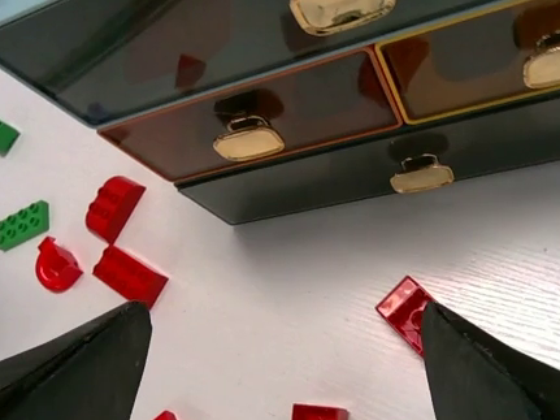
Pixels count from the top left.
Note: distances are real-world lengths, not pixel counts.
What's the spatial distance between pixel x=208, y=60 and pixel x=252, y=7?
4.0 centimeters
i need the depth for pixel x=256, y=11
21.9 centimeters
What's the depth to pixel x=252, y=7?
21.7 centimeters
Along the viewing direction, how far away is pixel x=311, y=272?
38.1 centimeters
How far back from the lens is pixel x=519, y=232?
32.6 centimeters
